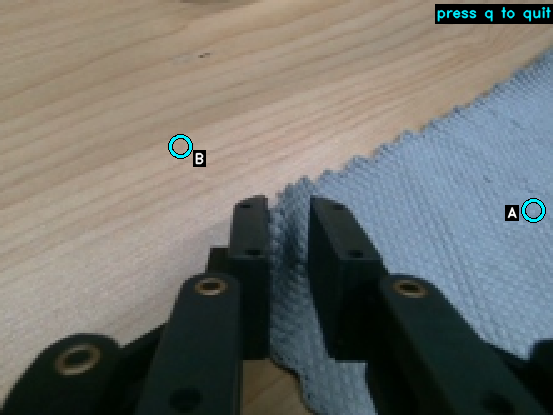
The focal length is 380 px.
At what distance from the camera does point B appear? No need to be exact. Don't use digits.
one hundred twenty-eight millimetres
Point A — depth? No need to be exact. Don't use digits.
one hundred twenty-one millimetres
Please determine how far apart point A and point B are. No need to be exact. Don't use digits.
one hundred fifteen millimetres
